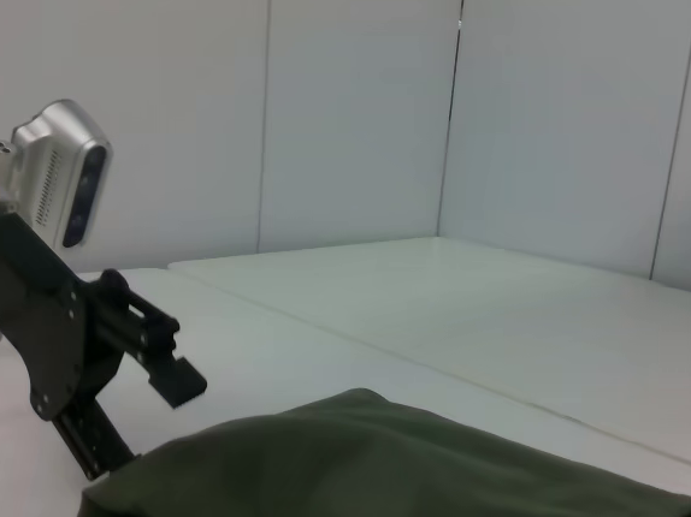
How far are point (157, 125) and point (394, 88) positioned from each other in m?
0.433

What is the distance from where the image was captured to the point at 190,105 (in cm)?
98.7

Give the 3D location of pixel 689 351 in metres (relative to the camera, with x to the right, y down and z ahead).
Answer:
(0.351, 0.095, 0.745)

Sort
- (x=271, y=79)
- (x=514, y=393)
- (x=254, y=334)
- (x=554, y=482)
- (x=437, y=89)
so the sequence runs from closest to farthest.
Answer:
(x=554, y=482) < (x=514, y=393) < (x=254, y=334) < (x=271, y=79) < (x=437, y=89)

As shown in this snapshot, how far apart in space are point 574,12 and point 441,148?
319mm

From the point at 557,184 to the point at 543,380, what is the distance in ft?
2.073

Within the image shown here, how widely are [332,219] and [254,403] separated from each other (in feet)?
2.284

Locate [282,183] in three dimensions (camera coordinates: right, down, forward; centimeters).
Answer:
(-9.6, -11.5, 111.3)

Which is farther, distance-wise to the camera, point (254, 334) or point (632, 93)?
point (632, 93)

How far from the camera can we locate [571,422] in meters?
0.534

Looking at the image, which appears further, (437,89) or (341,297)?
(437,89)

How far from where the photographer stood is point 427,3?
1.230 meters

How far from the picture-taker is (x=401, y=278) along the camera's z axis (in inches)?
39.03

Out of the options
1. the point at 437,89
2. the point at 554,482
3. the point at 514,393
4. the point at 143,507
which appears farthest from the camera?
the point at 437,89

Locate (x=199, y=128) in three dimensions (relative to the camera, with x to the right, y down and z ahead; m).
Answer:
(-0.199, -0.178, 1.002)

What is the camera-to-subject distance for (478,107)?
4.191ft

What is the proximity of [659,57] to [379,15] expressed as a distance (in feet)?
1.388

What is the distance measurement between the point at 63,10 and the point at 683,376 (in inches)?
30.24

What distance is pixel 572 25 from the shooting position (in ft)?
3.737

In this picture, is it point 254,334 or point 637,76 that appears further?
point 637,76

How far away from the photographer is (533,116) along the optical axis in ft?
3.943

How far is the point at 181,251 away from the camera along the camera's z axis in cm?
102.3

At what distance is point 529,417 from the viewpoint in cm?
53.5
